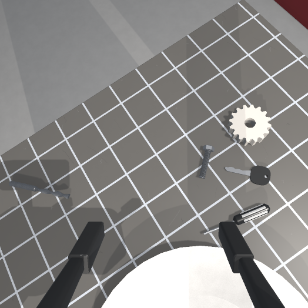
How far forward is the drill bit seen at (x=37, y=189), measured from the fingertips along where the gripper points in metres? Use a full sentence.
Measured along the approach axis, the fingertips are short of the drill bit seen at (x=37, y=189) by 0.166 meters.

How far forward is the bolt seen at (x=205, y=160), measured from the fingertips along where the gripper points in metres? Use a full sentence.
Measured along the approach axis, the fingertips are short of the bolt seen at (x=205, y=160) by 0.155 meters.

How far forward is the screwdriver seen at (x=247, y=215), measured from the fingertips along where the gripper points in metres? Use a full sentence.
Measured along the approach axis, the fingertips are short of the screwdriver seen at (x=247, y=215) by 0.113 meters.

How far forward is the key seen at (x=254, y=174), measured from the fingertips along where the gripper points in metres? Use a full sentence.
Measured along the approach axis, the fingertips are short of the key seen at (x=254, y=174) by 0.145 meters.

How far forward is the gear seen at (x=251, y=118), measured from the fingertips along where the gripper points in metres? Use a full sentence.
Measured along the approach axis, the fingertips are short of the gear seen at (x=251, y=118) by 0.172 meters.

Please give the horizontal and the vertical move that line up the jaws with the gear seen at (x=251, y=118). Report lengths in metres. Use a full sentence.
Along its own axes, the gripper should go toward the gear seen at (x=251, y=118) by 0.114 meters right and 0.048 meters up.

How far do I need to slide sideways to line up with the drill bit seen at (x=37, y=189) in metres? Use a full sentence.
Centering the tool tip on the drill bit seen at (x=37, y=189) calls for a sideways translation of 0.168 meters left.

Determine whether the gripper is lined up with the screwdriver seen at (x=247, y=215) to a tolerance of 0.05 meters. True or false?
False

